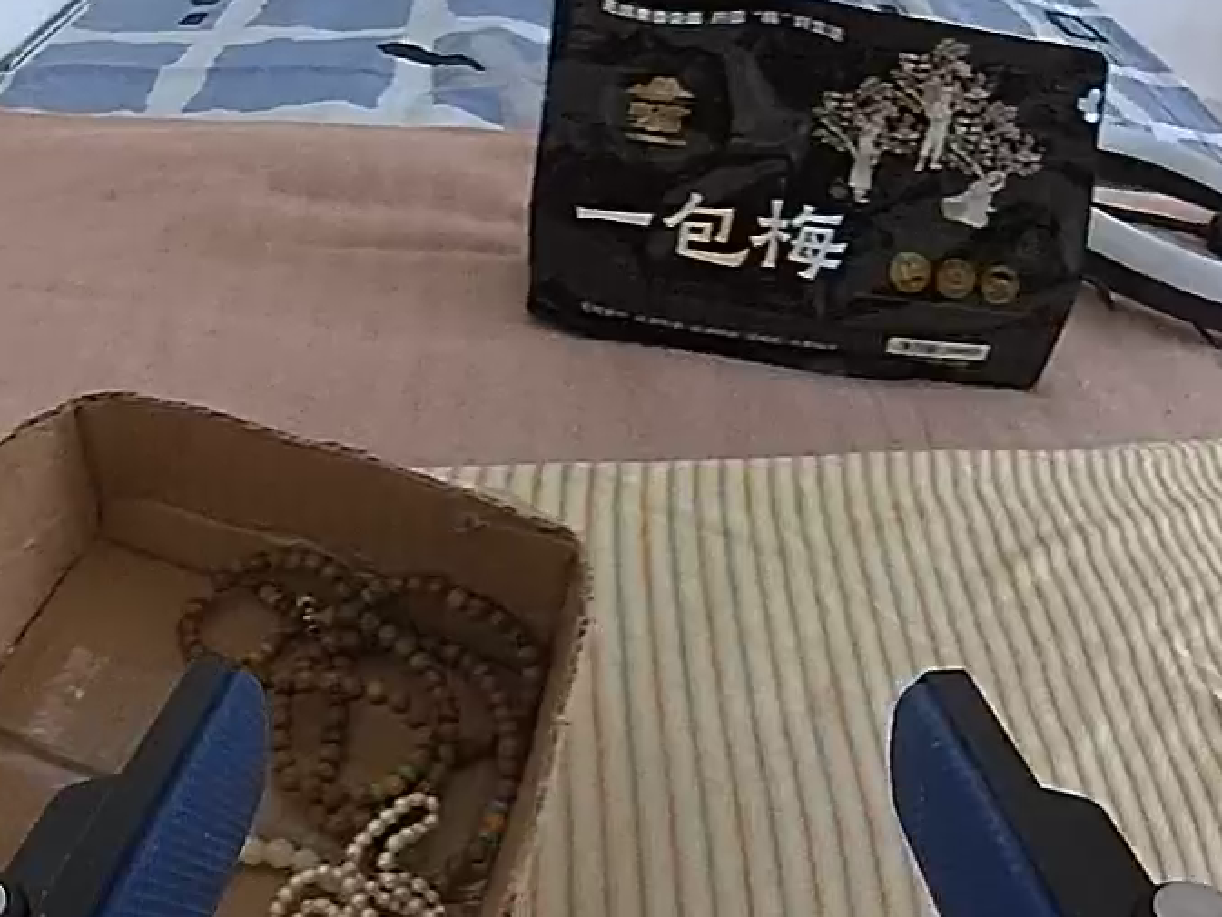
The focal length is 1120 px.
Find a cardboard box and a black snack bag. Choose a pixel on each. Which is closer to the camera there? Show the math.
Cardboard box: pixel (4, 654), depth ≈ 29.7 cm
Black snack bag: pixel (781, 178), depth ≈ 45.0 cm
Depths: 29.7 < 45.0
Closer: cardboard box
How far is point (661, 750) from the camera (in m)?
0.314
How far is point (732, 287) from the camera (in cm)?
46.1
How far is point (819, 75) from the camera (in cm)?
43.4
